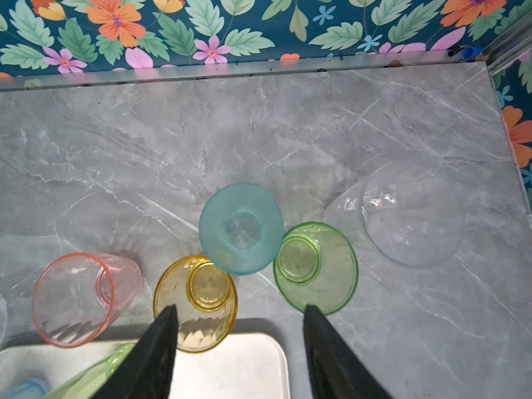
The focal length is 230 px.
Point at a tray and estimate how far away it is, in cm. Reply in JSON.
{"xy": [242, 369], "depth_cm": 29.1}
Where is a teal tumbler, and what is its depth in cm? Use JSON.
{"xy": [240, 226], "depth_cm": 22.0}
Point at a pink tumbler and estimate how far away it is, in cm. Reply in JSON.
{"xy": [86, 289], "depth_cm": 31.9}
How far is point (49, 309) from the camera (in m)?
0.24
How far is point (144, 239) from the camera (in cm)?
33.2
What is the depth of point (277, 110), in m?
0.36
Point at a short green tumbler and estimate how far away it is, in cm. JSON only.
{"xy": [316, 266], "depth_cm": 31.3}
